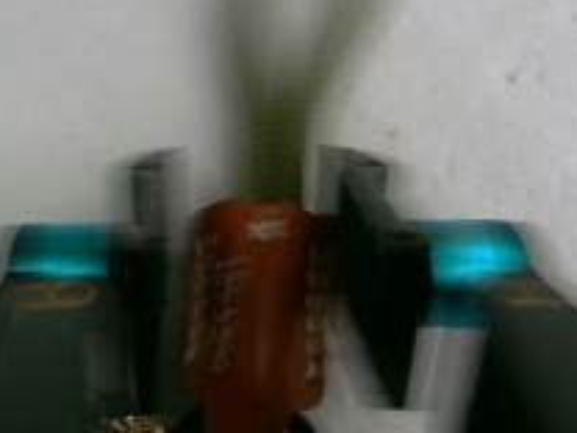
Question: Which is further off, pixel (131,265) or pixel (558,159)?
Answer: pixel (558,159)

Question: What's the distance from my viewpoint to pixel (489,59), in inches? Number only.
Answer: 4.9

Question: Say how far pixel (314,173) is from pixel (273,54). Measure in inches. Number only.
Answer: 1.1

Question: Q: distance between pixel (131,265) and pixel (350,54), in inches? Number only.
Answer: 2.6

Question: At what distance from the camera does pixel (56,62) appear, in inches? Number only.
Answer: 4.4

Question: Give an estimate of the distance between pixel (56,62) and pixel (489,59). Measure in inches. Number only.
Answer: 3.3

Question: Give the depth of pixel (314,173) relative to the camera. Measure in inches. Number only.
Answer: 4.1

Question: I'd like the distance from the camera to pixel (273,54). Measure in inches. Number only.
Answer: 4.7

